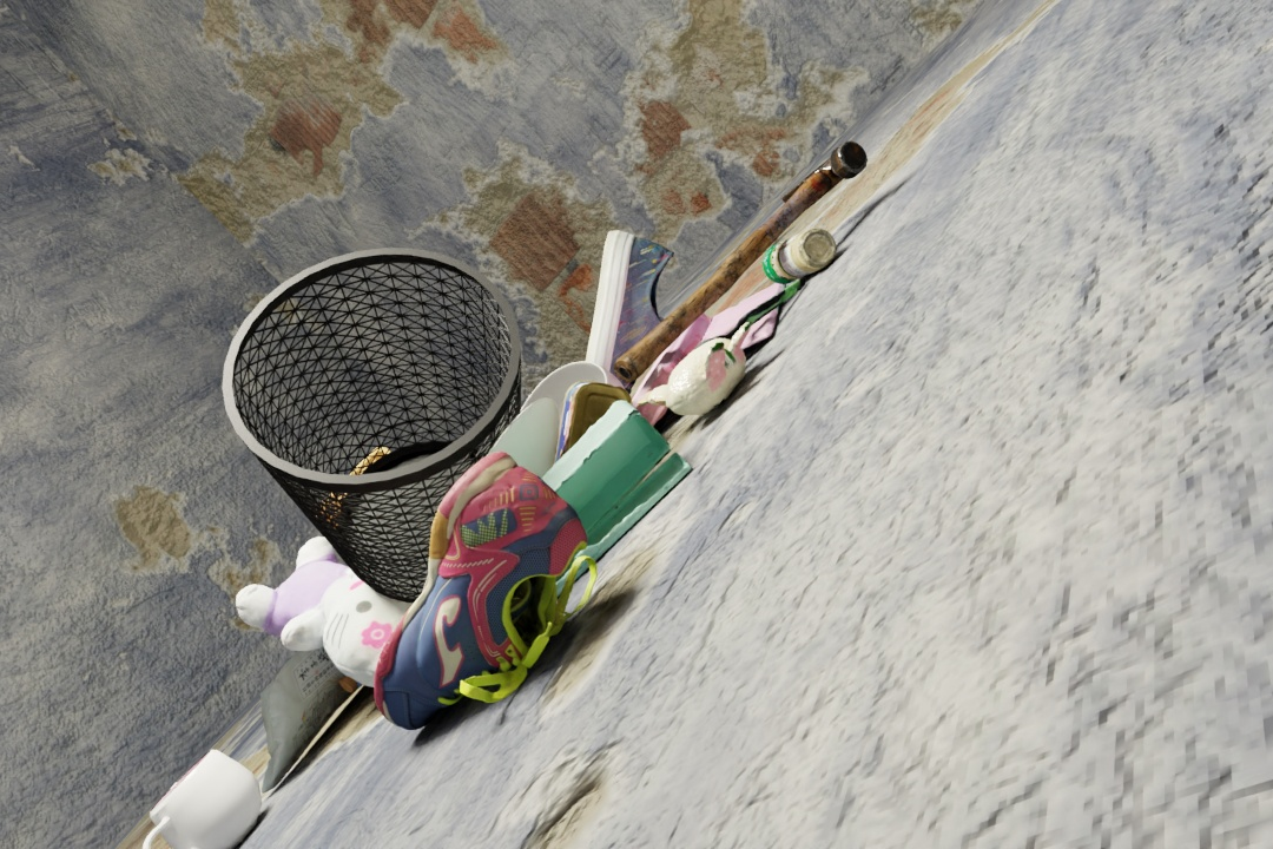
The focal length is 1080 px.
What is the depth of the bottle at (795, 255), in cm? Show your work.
Opposite edges: (763, 270), (836, 242)
Physical size across the line of sight ≈ 7.5 cm
Size in pixels = sqrt((836 - 763)^2 + (270 - 242)^2) = 78 px
Distance from the camera = focal length * physical size / size in pixels = 1080 * 7.5 / 78 = 103.8 cm
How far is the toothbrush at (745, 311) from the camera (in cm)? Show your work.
Opposite edges: (702, 338), (801, 284)
Physical size across the line of sight ≈ 9.8 cm
Size in pixels = sqrt((801 - 702)^2 + (338 - 284)^2) = 113 px
Distance from the camera = focal length * physical size / size in pixels = 1080 * 9.8 / 113 = 93.7 cm
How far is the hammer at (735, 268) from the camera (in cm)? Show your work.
Opposite edges: (617, 378), (862, 148)
Physical size across the line of sight ≈ 31.7 cm
Size in pixels = sqrt((862 - 617)^2 + (378 - 148)^2) = 336 px
Distance from the camera = focal length * physical size / size in pixels = 1080 * 31.7 / 336 = 101.9 cm
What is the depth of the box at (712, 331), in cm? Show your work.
Opposite edges: (633, 404), (784, 286)
Physical size across the line of sight ≈ 18.4 cm
Size in pixels = sqrt((784 - 633)^2 + (404 - 286)^2) = 192 px
Distance from the camera = focal length * physical size / size in pixels = 1080 * 18.4 / 192 = 103.5 cm
